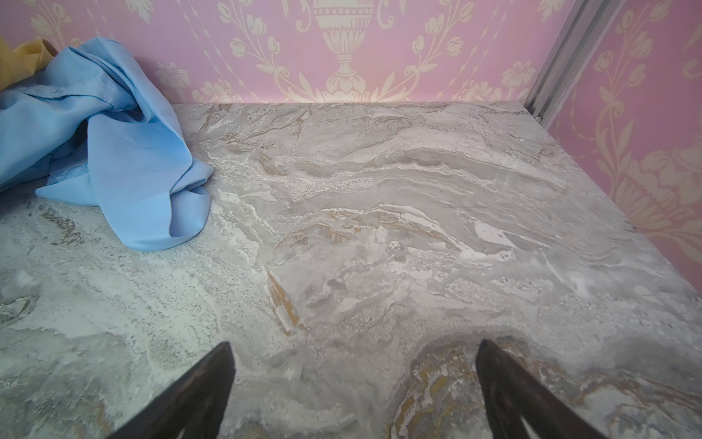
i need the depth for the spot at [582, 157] About 35.4 cm from the camera.
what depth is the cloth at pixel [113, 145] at Approximately 25.7 cm.
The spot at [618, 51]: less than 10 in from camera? no
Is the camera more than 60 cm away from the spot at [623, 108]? no
